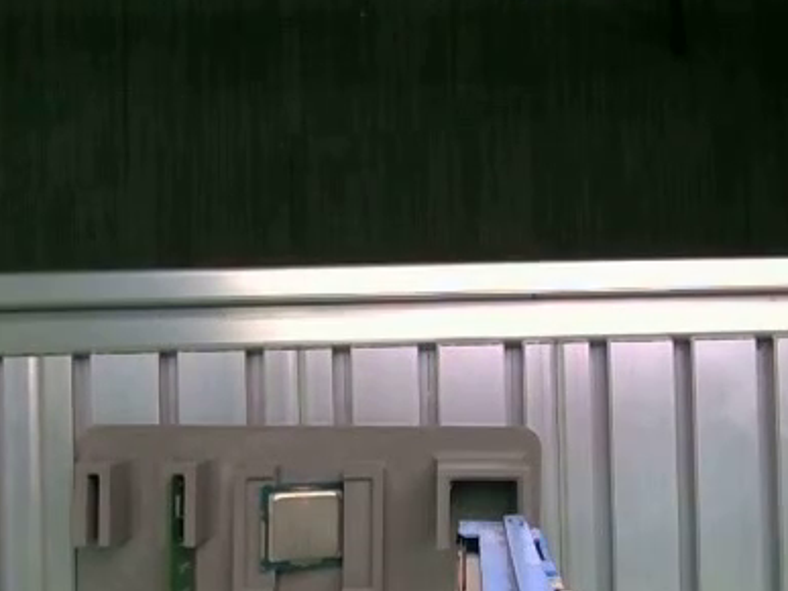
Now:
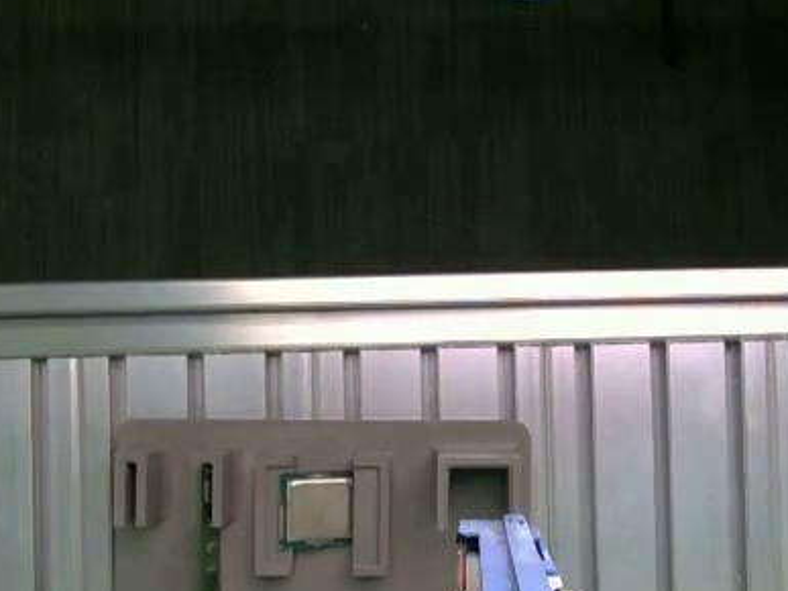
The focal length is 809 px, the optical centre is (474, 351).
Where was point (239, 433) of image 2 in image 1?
[216, 440]
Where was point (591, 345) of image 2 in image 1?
[608, 342]
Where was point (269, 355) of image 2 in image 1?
[250, 353]
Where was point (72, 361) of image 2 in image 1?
[31, 360]
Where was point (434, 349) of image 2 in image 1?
[434, 347]
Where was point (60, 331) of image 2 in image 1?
[18, 326]
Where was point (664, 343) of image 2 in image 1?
[689, 340]
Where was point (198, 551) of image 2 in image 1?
[169, 573]
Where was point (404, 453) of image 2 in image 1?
[400, 463]
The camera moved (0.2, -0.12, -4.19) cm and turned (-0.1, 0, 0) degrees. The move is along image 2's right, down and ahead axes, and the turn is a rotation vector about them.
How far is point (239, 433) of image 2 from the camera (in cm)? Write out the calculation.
In image 1: (216, 440)
Lens distortion: small
Corrected for the turn = (216, 440) rotated by (0.1, 0, 0) degrees = (216, 439)
Parallax in x = 216 - 239 = -23 px
Pixels from centre = 216 - 474 = -258 px
Depth = (focal length * move right - pixels from centre * move ahead) / parallax = (809 * 0.2 - (-258) * (-4.19)) / (-23) = (161.8 - 1081.02) / (-23) = -919.22 / (-23) = 40.0 cm
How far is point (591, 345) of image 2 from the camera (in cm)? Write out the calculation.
In image 1: (608, 342)
Lens distortion: small
Corrected for the turn = (608, 342) rotated by (0.1, 0, 0) degrees = (608, 341)
Parallax in x = 608 - 591 = 17 px
Pixels from centre = 608 - 474 = 134 px
Depth = (focal length * move right - pixels from centre * move ahead) / parallax = (809 * 0.2 - 134 * (-4.19)) / 17 = (161.8 - (-561.46)) / 17 = 723.26 / 17 = 42.5 cm
